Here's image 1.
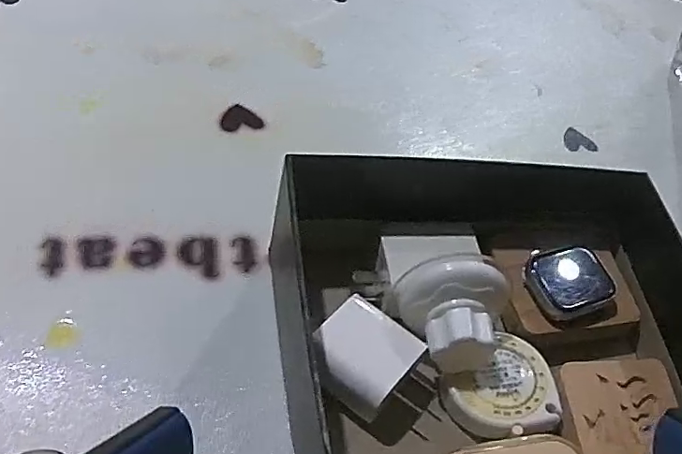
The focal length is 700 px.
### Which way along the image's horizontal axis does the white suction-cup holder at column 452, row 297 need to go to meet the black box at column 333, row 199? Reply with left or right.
left

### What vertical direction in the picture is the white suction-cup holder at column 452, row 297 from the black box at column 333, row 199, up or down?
down

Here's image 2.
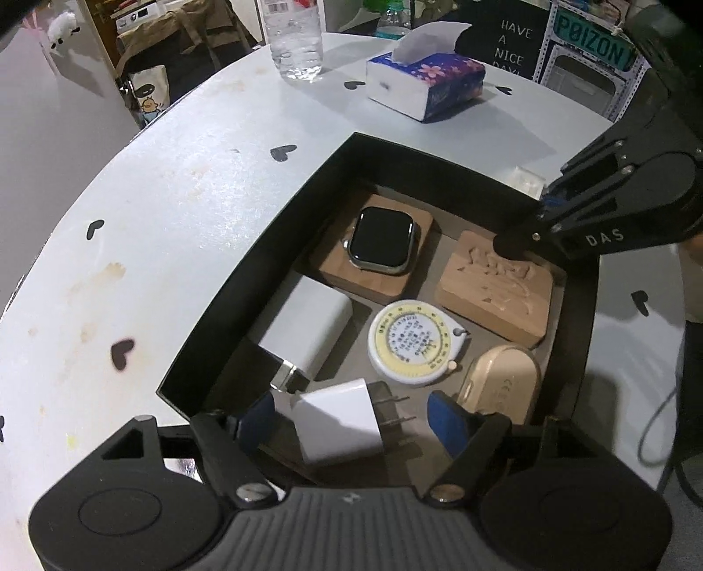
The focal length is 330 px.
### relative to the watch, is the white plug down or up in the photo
down

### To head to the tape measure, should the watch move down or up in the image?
down

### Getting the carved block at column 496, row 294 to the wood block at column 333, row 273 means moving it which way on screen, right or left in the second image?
left

